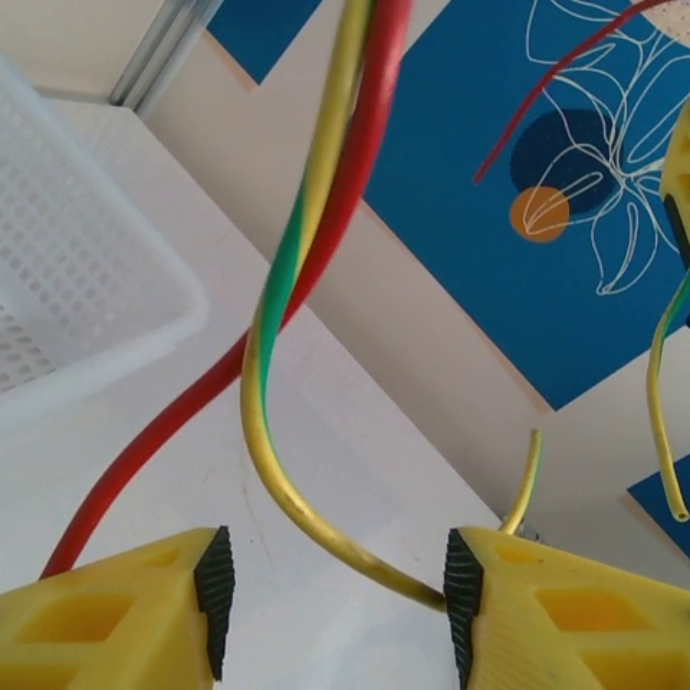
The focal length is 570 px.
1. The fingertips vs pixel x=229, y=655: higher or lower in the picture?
In the picture, the fingertips appear higher than pixel x=229, y=655.
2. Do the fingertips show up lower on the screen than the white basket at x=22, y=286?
Yes.
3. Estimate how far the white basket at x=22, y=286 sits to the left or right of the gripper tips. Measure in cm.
Should be 21.1 centimeters to the left.
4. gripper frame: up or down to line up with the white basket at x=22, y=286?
The gripper should go down.
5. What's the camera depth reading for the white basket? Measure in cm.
That's 38.1 centimeters.
